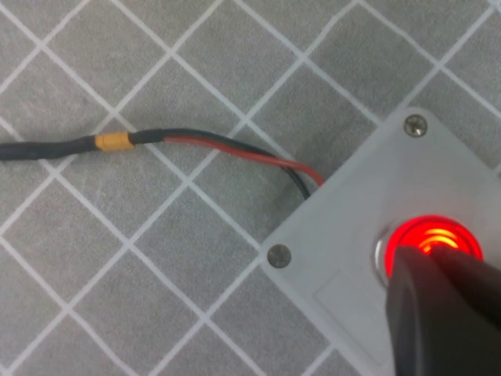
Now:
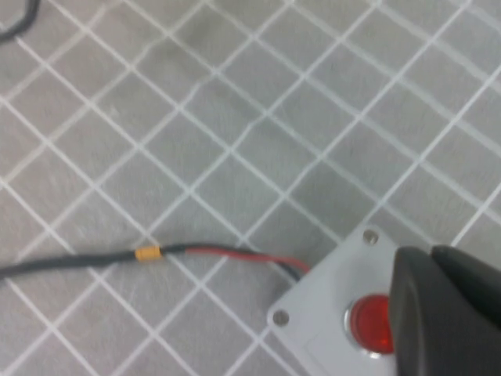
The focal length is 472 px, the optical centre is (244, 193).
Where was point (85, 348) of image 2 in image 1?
[41, 261]
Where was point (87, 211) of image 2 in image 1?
[32, 82]
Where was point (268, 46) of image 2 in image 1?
out of view
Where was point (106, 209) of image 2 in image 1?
[57, 79]
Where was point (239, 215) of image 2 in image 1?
[239, 86]
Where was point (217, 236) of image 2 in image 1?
[209, 116]
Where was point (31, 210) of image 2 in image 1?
out of view
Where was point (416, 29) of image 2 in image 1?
out of view
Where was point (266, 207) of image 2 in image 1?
[277, 75]
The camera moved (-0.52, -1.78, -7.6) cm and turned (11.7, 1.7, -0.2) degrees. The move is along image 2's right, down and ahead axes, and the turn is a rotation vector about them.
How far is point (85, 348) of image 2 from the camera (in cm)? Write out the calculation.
In image 1: (41, 261)
Lens distortion: small
Without the rotation = (41, 261) rotated by (-11.7, -1.7, 0.2) degrees = (12, 365)
Shift in x = 12 - 85 = -73 px
Pixels from centre = 12 - 244 = -232 px
Depth = (focal length * move right - pixels from centre * move ahead) / shift = (472 * (-0.52) - (-232) * (-7.6)) / (-73) = (-245.44 - 1763.2) / (-73) = -2008.64 / (-73) = 27.5 cm
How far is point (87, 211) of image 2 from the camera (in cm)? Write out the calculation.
In image 1: (32, 82)
Lens distortion: small
Without the rotation = (32, 82) rotated by (-11.7, -1.7, 0.2) degrees = (21, 179)
Shift in x = 21 - 87 = -66 px
Pixels from centre = 21 - 244 = -223 px
Depth = (focal length * move right - pixels from centre * move ahead) / shift = (472 * (-0.52) - (-223) * (-7.6)) / (-66) = (-245.44 - 1694.8) / (-66) = -1940.24 / (-66) = 29.4 cm
